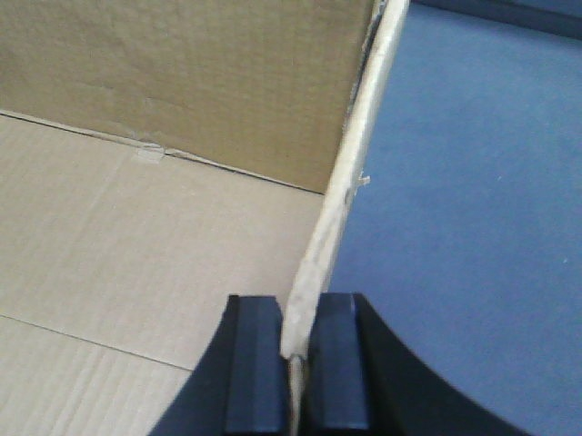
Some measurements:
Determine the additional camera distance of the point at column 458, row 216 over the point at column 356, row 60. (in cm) 36.1 centimetres
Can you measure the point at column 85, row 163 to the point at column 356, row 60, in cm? 22.3 centimetres
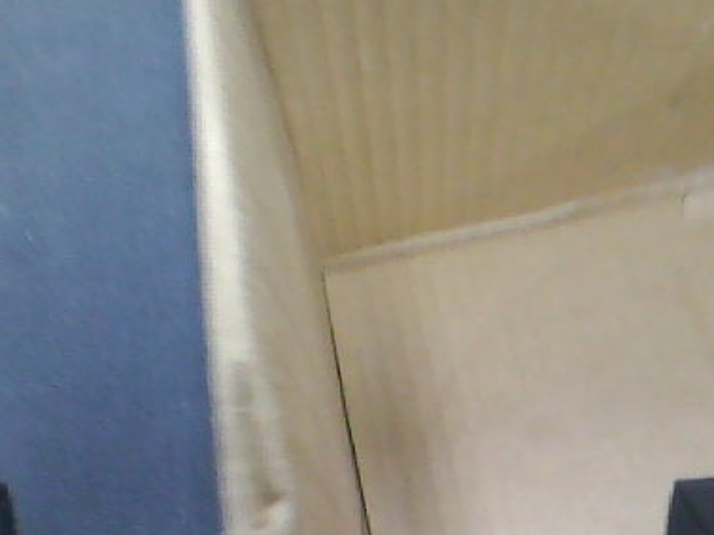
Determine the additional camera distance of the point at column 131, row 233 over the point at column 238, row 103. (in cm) 23.6 centimetres
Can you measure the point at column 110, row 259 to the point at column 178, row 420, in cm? 8.0 centimetres
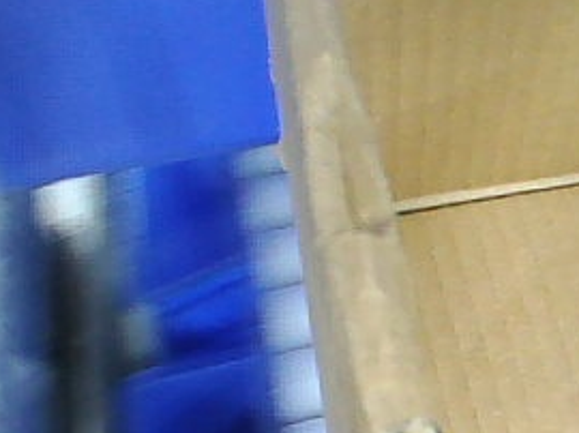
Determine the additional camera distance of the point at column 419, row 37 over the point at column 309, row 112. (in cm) 15.6 centimetres
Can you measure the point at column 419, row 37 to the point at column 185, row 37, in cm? 17.3 centimetres
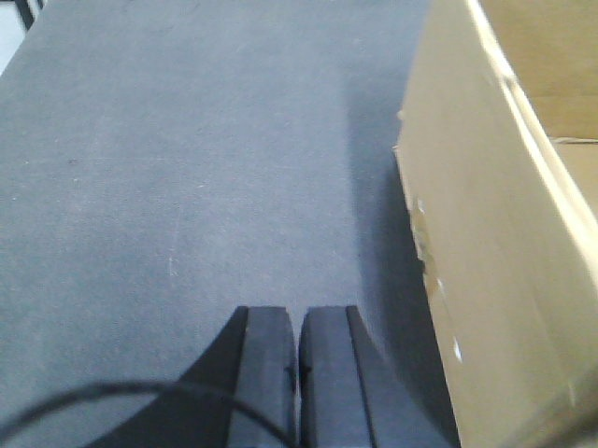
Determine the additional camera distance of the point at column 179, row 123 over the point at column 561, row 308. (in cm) 32.2 centimetres
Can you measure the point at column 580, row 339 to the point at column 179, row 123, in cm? 42.2 centimetres
